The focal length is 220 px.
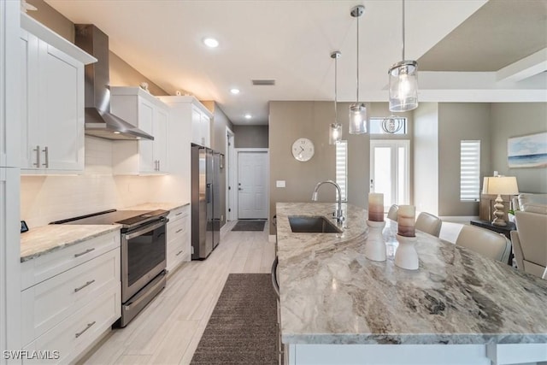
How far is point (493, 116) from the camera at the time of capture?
5.96 meters

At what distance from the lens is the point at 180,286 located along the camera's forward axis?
107 inches

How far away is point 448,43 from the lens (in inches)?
125

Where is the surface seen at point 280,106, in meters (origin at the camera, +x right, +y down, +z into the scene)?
(0.15, -1.56, 4.55)

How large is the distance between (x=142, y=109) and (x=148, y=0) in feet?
3.97

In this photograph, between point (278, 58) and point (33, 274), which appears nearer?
point (33, 274)

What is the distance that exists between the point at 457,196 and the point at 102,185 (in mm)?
7837

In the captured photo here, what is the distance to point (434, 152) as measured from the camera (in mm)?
6191

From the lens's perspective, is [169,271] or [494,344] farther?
[169,271]

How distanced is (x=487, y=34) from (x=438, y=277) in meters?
3.82

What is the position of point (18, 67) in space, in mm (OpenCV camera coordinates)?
(-1286, -581, 1122)

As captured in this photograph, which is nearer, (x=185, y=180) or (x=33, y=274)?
(x=33, y=274)

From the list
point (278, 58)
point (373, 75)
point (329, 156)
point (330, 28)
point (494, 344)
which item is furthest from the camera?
point (329, 156)

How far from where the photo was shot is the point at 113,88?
265 centimetres

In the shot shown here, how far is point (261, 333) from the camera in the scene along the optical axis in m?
1.89

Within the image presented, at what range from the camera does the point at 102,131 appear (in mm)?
2139

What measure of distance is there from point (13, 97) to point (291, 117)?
3937 millimetres

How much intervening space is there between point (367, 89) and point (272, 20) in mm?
2428

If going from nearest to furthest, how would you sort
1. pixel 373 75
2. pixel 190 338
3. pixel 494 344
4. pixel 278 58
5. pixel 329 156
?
pixel 494 344 → pixel 190 338 → pixel 278 58 → pixel 373 75 → pixel 329 156

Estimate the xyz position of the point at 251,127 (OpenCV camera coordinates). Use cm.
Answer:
(-67, -169, 688)

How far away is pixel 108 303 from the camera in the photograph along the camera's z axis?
5.91 feet

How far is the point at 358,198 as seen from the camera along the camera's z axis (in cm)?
464

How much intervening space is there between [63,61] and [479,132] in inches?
333
